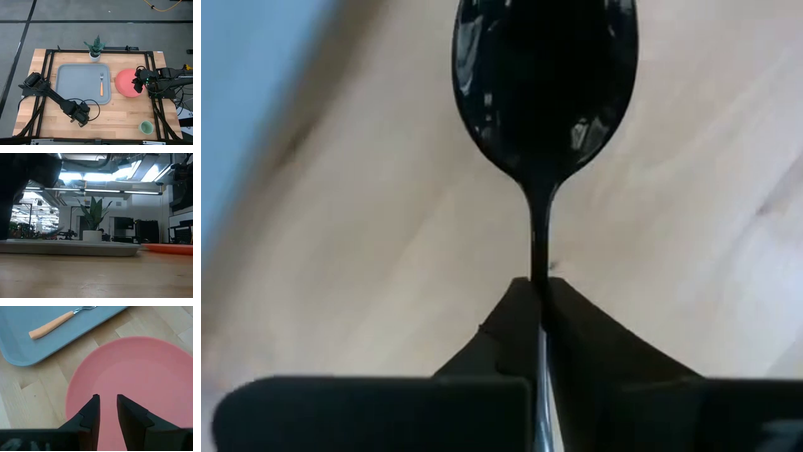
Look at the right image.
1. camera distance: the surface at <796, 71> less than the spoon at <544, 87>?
nope
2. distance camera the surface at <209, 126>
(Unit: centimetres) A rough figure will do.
11 centimetres or so.
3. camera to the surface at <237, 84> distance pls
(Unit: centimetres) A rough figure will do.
Roughly 11 centimetres from the viewpoint.
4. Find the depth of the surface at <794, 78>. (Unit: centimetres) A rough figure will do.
It's about 13 centimetres away.
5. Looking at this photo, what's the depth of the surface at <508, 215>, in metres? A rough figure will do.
About 0.13 metres from the camera.
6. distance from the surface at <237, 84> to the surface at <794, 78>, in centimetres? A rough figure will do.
Estimated: 17 centimetres.
